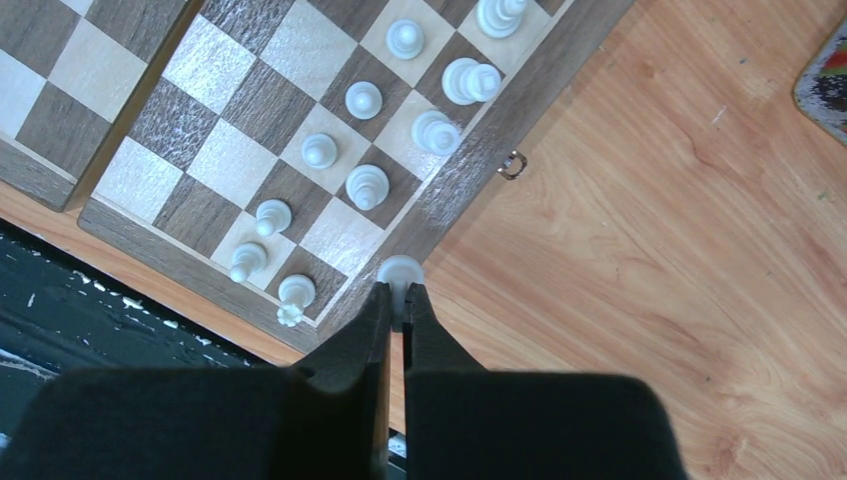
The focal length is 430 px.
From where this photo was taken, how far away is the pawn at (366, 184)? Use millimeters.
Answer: 193 millimeters
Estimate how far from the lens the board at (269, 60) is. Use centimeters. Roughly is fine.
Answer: 18 centimeters
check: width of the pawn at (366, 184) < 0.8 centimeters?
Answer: no
